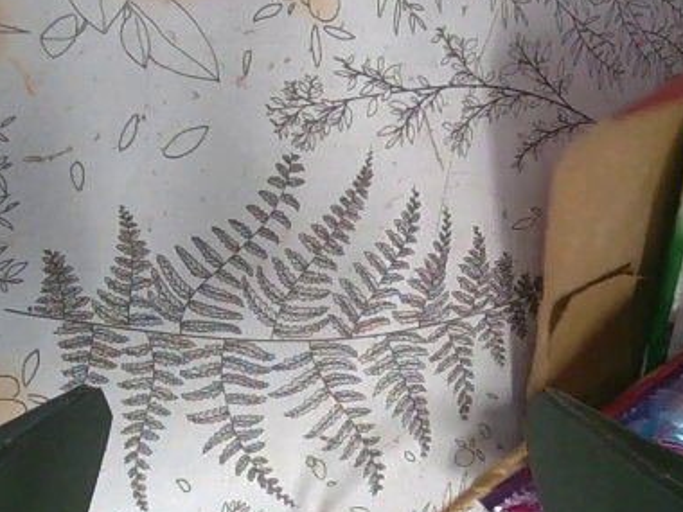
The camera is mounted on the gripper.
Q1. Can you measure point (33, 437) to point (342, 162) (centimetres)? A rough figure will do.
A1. About 11 cm.

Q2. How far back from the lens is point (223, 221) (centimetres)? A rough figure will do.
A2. Its depth is about 18 cm.

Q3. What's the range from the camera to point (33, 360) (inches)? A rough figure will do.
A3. Estimated at 6 in.

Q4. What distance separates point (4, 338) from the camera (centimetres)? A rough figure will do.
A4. I'd say 16 cm.

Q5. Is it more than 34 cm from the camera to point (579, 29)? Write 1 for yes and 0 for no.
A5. 0

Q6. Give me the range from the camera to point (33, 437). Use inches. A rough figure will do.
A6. Its depth is about 4 in.

